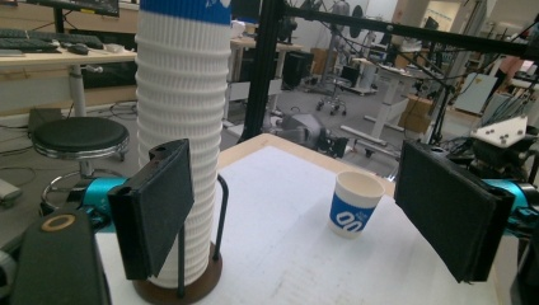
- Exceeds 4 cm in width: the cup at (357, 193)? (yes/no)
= yes
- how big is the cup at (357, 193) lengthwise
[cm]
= 11.1
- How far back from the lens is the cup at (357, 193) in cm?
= 41.1
